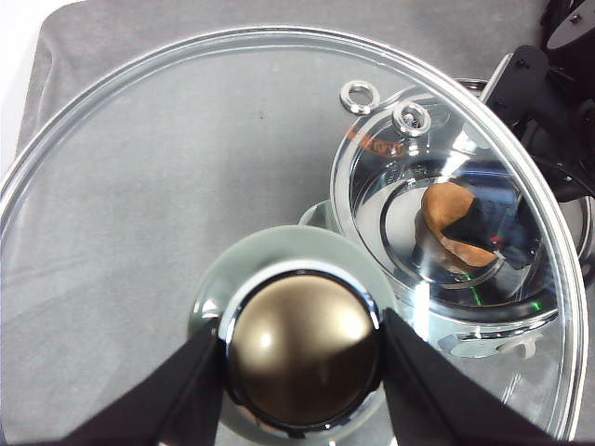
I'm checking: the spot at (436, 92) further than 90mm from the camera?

Yes.

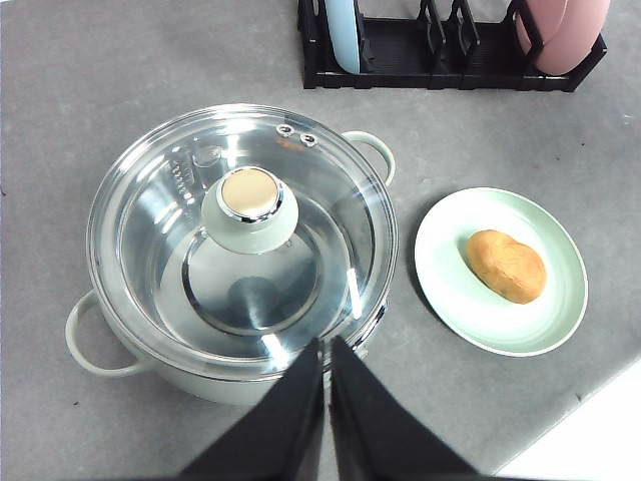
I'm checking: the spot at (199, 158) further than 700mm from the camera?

No.

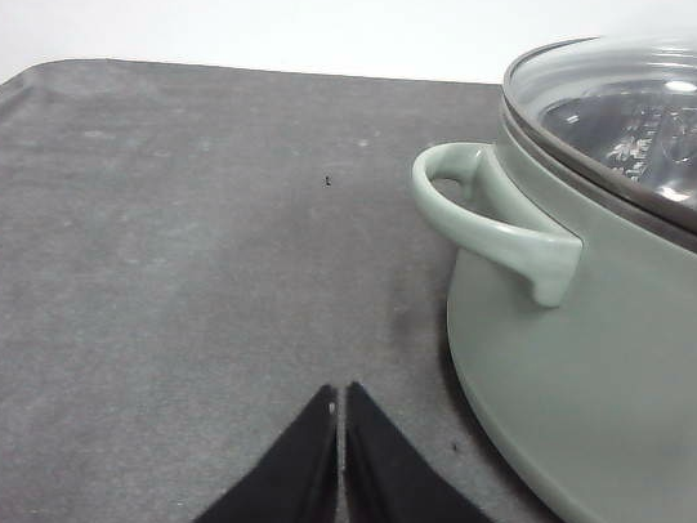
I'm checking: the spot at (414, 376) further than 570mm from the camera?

No.

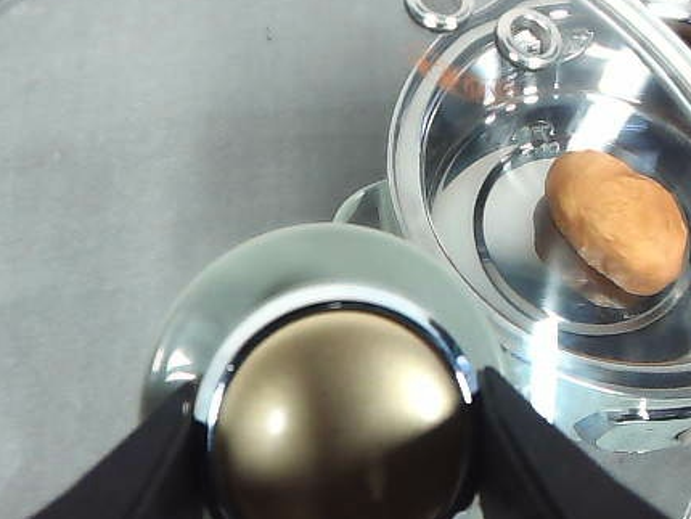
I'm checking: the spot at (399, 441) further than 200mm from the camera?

No.

